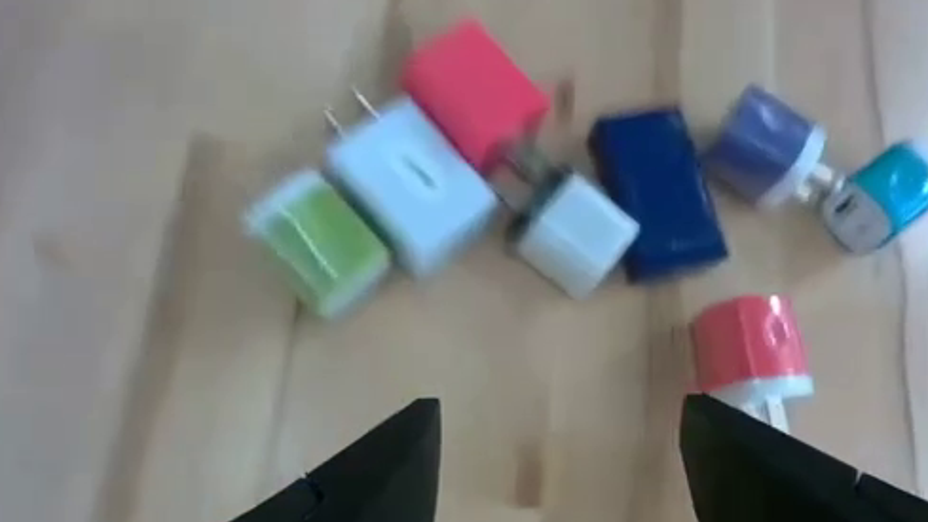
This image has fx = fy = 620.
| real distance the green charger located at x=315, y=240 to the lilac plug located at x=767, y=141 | 159 millimeters |
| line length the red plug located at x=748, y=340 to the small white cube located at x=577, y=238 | 64 millimeters |
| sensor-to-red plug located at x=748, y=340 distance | 198 millimeters |
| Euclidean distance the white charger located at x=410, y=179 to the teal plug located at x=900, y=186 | 177 millimeters |
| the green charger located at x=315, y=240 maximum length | 41 millimeters |
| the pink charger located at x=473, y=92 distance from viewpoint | 198 millimeters |
